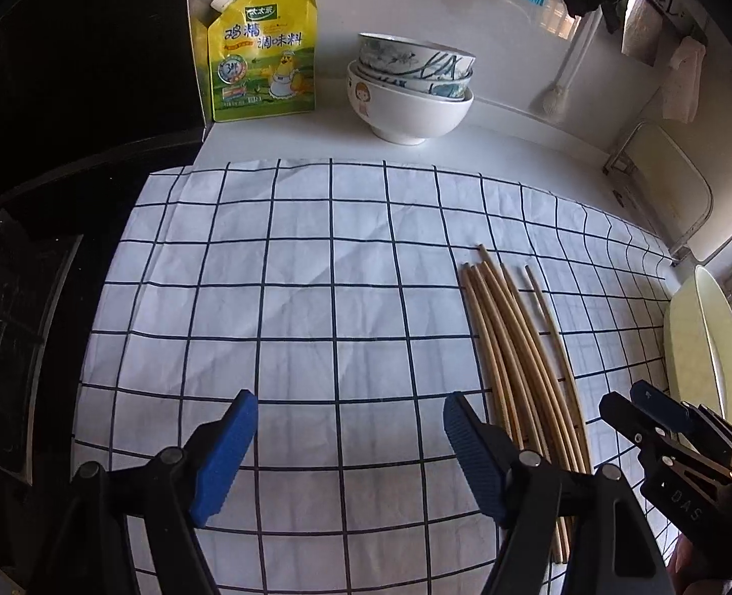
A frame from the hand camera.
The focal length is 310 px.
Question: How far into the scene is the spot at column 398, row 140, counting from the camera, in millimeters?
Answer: 314

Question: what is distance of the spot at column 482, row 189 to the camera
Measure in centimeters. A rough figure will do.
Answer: 27

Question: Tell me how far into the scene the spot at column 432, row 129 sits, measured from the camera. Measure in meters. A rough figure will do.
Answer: 0.28

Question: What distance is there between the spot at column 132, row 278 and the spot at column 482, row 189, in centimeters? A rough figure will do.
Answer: 31

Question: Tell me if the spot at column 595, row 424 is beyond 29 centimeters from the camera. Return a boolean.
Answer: false

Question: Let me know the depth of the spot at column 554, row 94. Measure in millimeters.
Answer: 328

